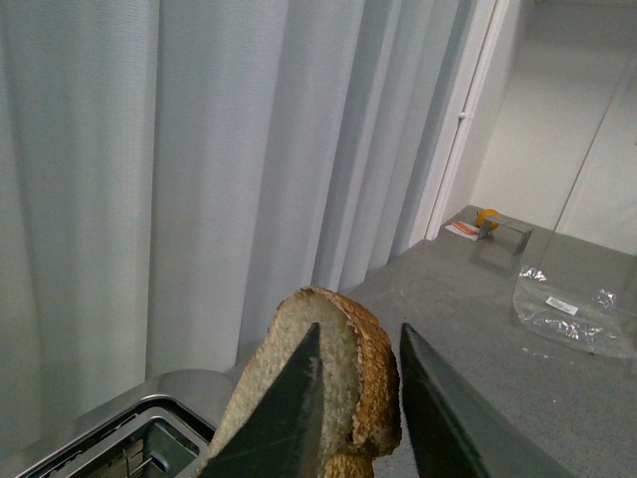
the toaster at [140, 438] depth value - 22.9 cm
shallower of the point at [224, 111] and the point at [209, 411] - The point at [209, 411]
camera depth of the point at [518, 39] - 112.2 cm
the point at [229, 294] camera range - 45.9 cm
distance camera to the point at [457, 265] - 95.4 cm
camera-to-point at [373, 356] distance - 9.5 cm
